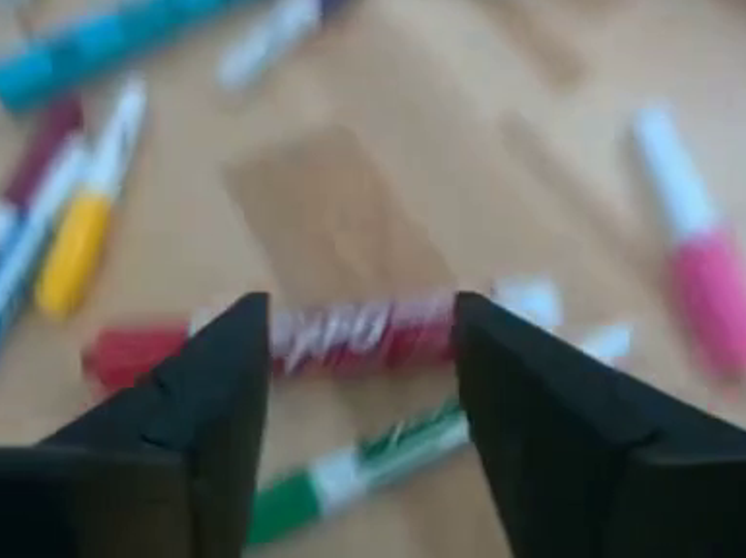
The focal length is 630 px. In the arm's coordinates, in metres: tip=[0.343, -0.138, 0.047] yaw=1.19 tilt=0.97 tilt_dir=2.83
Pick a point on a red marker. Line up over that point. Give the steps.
Red marker: pixel (324, 338)
Going straight down, the gripper lands at: (373, 429)
Error right in the picture: about -0.011 m
Error up in the picture: about 0.018 m
Picture right, in the arm's axes = (cos(yaw), sin(yaw)) = (cos(1.19), sin(1.19)) = (0.372, 0.928)
Picture up, in the arm's axes = (-sin(yaw), cos(yaw)) = (-0.928, 0.372)
Move = error right * picture right + error up * picture up = -0.011 * (0.372, 0.928) + 0.018 * (-0.928, 0.372) = (-0.021, -0.004) m
Target = tip + move = (0.343, -0.138) + (-0.021, -0.004) = (0.322, -0.142) m
Distance to move = sqrt((-0.021)^2 + (-0.004)^2) = 0.021 m
Lined up already (within 0.02 m)? 0.021 >= 0.02, so no
